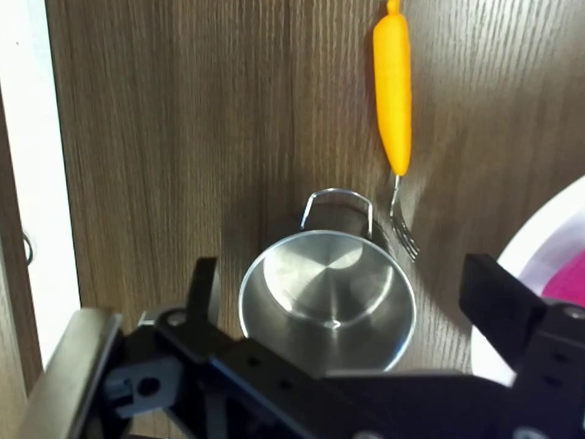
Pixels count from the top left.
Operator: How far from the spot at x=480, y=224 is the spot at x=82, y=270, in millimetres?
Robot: 287 mm
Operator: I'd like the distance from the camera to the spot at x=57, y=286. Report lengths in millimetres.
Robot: 351 mm
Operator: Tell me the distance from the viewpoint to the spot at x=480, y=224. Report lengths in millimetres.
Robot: 286 mm
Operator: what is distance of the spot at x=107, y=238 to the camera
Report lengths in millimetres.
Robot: 327 mm
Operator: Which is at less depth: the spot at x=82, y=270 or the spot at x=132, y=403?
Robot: the spot at x=132, y=403
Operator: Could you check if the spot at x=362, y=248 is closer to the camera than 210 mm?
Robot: nope
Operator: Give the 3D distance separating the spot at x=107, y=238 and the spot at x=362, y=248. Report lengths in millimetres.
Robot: 186 mm
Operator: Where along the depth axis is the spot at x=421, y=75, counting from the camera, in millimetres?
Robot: 265 mm
